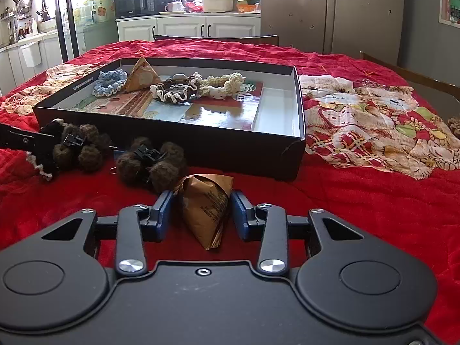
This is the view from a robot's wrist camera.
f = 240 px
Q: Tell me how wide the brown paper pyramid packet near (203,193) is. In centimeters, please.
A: 2.5
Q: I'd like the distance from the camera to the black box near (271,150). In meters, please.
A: 0.183
